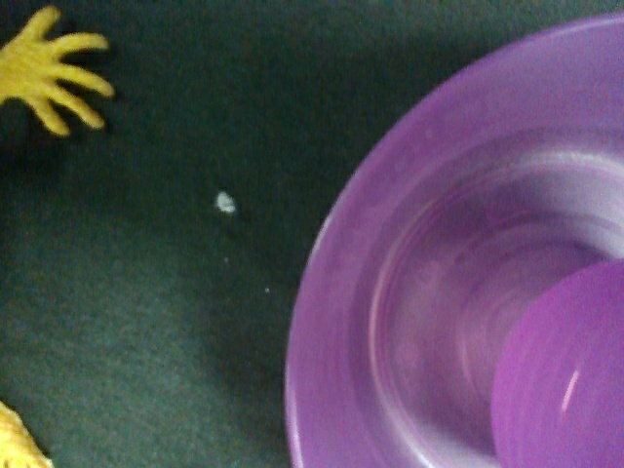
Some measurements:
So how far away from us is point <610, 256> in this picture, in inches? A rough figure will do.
5 inches

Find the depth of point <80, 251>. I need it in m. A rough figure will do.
0.14 meters

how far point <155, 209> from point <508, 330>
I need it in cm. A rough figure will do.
9 centimeters

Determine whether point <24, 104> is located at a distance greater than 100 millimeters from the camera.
Yep

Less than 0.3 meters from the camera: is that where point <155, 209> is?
Yep

